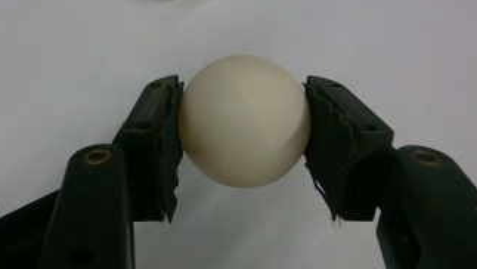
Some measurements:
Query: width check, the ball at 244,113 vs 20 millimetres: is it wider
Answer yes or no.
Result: Yes.
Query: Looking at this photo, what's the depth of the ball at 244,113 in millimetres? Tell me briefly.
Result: Maybe 84 millimetres.
